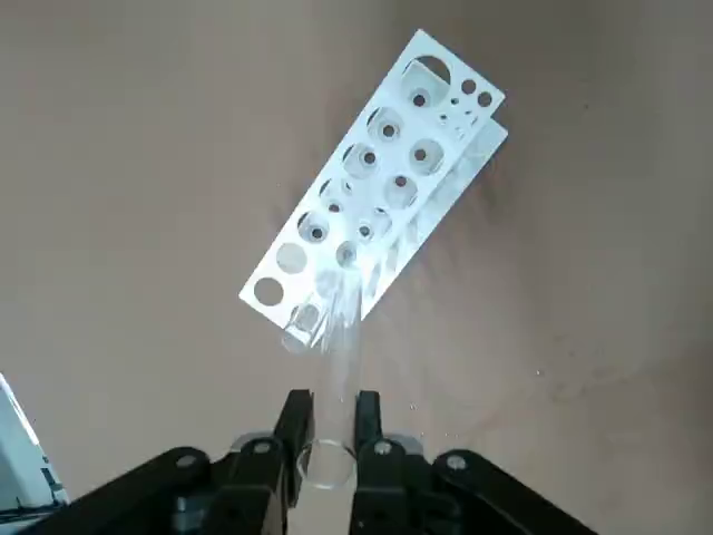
Q1. Where along the depth axis is the point at (46, 127), counting from the camera?
1: 40.4 cm
2: 27.2 cm
A1. 1: 40.4 cm

Q2. I need to know: is the point at (674, 145) over 90 cm from the camera?
1: Yes
2: No
A2. 2: No

Q3. Pick the farther one: the white perforated rack at (374, 184) or the point at (618, 519).
1: the point at (618, 519)
2: the white perforated rack at (374, 184)
A3. 1: the point at (618, 519)

Q4. What is the distance between the camera and the point at (375, 198)?
1: 15.4 cm
2: 8.0 cm
3: 4.1 cm
4: 29.5 cm
A4. 4: 29.5 cm

